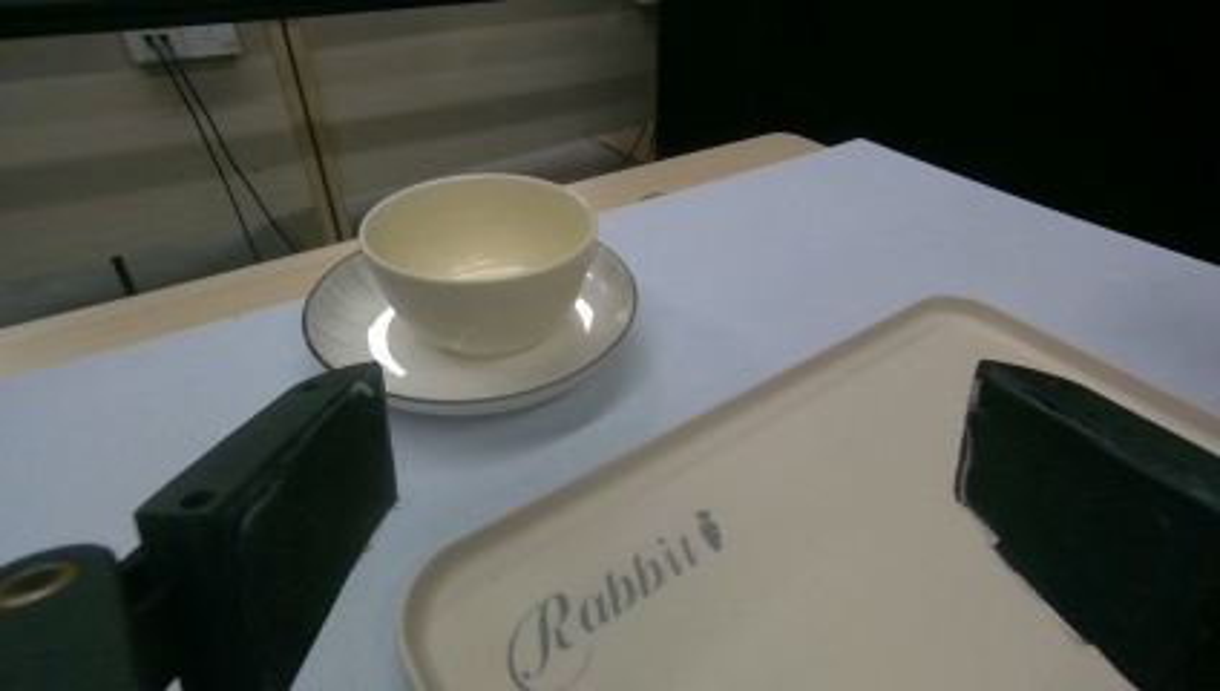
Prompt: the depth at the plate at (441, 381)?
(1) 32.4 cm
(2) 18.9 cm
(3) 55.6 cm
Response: (1) 32.4 cm

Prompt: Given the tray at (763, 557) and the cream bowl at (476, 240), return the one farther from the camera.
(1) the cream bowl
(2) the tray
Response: (1) the cream bowl

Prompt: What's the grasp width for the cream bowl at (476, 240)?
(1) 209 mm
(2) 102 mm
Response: (2) 102 mm

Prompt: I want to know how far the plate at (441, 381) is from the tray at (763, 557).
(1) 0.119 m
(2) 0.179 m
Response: (2) 0.179 m

